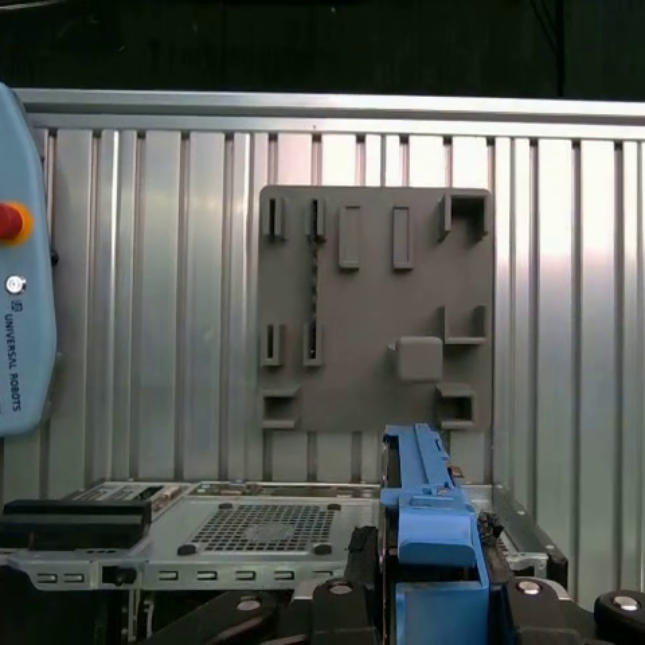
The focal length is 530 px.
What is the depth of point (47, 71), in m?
1.269
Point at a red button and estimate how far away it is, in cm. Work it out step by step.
Pixel: (2, 222)
Edges: (0, 203), (0, 238)
Span in the image = 238 - 203 = 35 px
Physical span ≈ 2.7 cm
Depth = focal length * physical span / span in the image = 530 * 2.7 / 35 = 40.9 cm
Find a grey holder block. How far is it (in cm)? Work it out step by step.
Pixel: (415, 352)
Edges: (395, 359), (442, 359)
Span in the image = 442 - 395 = 47 px
Physical span ≈ 3.0 cm
Depth = focal length * physical span / span in the image = 530 * 3.0 / 47 = 33.8 cm
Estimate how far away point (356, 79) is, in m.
1.285
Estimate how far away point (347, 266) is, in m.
0.457
